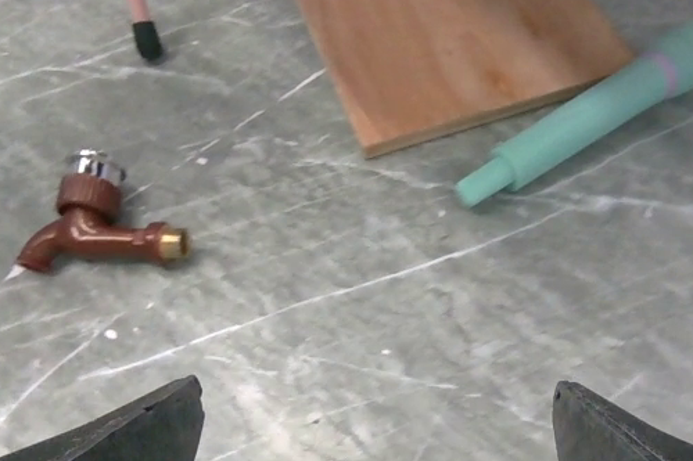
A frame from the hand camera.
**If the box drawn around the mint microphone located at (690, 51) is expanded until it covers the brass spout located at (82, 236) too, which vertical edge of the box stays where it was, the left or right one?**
right

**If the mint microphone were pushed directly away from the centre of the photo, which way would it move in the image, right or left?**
right

